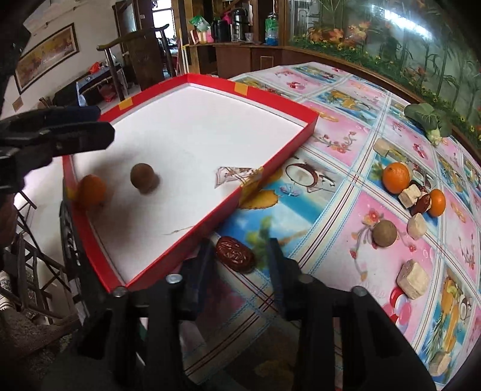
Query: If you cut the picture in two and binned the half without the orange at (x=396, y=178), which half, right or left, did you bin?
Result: left
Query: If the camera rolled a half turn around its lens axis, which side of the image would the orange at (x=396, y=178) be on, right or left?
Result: left
